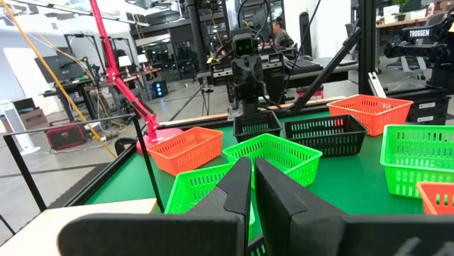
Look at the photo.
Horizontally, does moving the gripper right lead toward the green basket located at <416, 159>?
yes

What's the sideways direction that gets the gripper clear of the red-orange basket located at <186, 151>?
right

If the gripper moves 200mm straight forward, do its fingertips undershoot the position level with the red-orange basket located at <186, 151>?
yes

